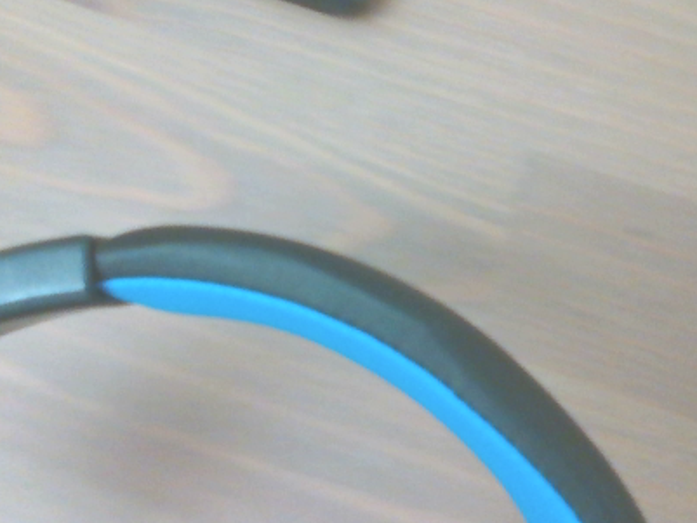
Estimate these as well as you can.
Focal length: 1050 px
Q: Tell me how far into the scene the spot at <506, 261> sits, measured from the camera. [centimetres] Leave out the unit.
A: 24.5
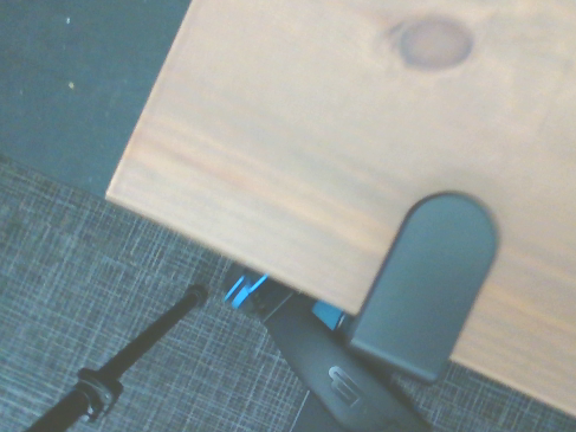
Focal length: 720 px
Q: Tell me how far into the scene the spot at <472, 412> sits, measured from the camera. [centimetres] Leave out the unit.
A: 100.8
